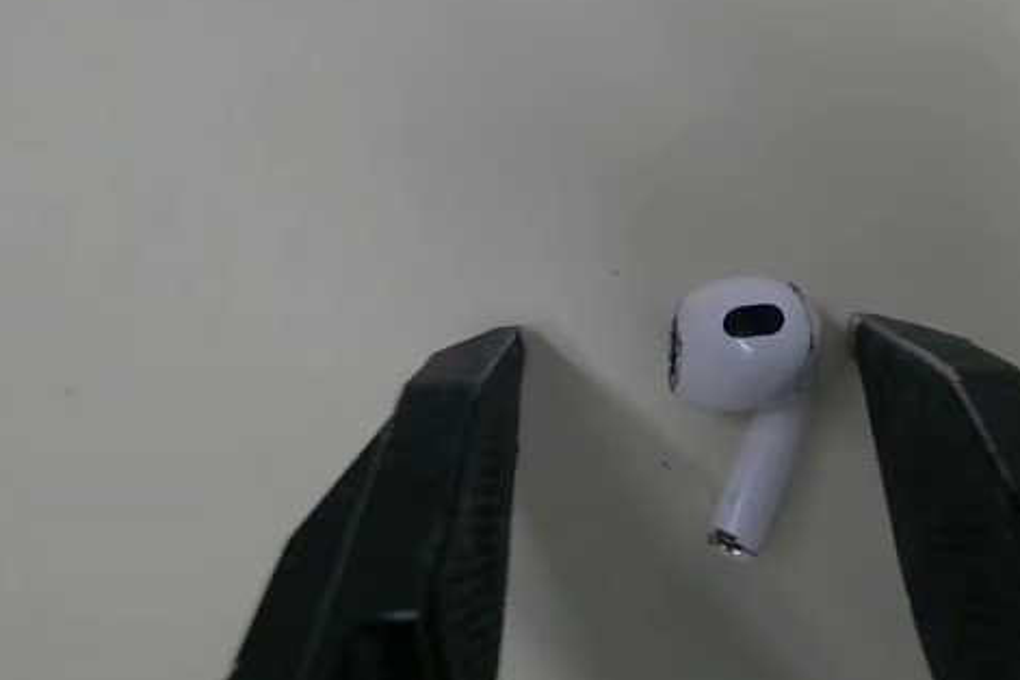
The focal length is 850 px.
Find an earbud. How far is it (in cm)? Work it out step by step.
Location: (746, 332)
Edges: (744, 278), (744, 555)
Size in the image = 555 − 278 = 277 px
Actual size ≈ 3.1 cm
Distance from the camera = focal length × actual size / size in the image = 850 × 3.1 / 277 = 9.5 cm
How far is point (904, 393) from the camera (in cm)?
8.5
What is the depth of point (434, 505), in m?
0.066
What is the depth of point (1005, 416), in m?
0.070
